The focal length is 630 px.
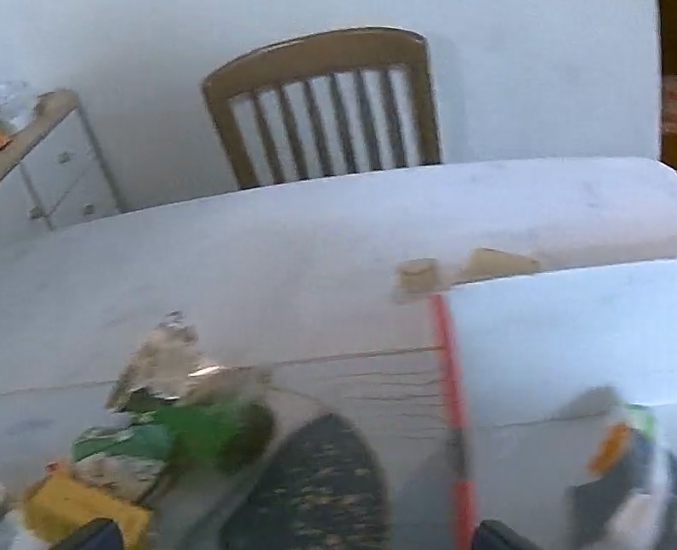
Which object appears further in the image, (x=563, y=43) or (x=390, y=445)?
(x=563, y=43)

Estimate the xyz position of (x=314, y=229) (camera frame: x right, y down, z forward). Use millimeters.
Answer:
(-24, -45, 625)

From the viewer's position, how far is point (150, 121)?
137.8 centimetres

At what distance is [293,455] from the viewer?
1.294ft

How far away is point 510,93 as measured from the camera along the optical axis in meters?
1.30

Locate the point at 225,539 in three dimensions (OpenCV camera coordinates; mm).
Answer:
(-67, 156, 348)

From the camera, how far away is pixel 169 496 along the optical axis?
15.14 inches

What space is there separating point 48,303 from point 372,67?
83.1 centimetres

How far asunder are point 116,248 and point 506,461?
1.686 ft

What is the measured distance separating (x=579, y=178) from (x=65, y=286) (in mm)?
557

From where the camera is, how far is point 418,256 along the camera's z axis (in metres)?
0.55

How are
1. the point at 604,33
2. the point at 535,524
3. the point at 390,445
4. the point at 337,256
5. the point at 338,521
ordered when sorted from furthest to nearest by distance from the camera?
1. the point at 604,33
2. the point at 337,256
3. the point at 390,445
4. the point at 338,521
5. the point at 535,524

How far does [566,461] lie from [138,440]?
0.861 feet

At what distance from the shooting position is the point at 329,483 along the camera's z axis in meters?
0.37

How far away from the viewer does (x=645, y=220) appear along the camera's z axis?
1.740 ft

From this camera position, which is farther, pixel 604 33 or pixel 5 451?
pixel 604 33

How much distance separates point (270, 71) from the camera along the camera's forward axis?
4.009 feet

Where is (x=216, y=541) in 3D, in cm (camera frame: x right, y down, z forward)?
(-7.2, 15.7, 34.8)

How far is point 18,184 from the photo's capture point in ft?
3.57

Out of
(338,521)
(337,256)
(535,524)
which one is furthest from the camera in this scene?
(337,256)

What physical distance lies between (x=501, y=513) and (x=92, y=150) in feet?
4.34

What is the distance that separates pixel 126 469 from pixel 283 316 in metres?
0.20

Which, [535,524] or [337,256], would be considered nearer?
[535,524]
